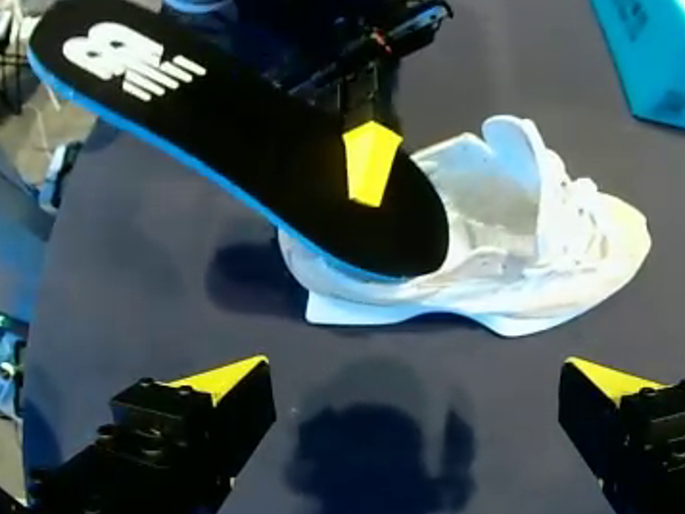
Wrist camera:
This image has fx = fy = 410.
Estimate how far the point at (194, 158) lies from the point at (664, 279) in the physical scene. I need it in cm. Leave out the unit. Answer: 39.1
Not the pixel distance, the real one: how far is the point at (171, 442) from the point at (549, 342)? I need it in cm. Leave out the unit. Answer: 29.7
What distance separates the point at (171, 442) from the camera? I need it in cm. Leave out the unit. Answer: 7.5
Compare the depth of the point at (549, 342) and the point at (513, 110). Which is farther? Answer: point at (513, 110)
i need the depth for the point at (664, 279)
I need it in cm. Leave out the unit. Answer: 29.2
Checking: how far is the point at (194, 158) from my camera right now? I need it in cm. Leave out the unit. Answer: 14.1
